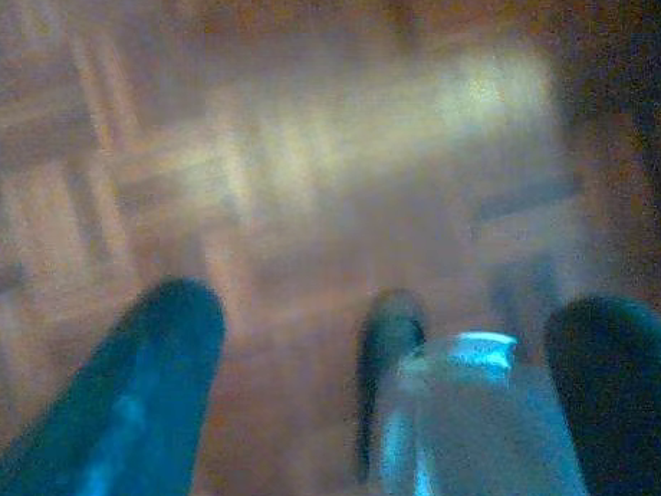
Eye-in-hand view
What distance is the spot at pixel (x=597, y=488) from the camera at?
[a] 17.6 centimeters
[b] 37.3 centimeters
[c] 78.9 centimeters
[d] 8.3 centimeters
[d]

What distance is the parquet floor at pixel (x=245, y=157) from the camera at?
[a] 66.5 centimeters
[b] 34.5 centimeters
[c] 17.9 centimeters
[a]

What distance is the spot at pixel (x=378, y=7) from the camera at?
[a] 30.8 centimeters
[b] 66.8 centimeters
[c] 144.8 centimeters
[b]

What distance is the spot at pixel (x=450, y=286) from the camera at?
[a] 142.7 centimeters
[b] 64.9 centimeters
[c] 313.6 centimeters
[b]

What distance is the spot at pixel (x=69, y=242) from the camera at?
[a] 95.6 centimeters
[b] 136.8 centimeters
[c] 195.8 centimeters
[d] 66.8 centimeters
[d]

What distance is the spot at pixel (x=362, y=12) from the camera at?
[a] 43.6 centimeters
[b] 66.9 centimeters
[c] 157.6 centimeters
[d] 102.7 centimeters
[b]

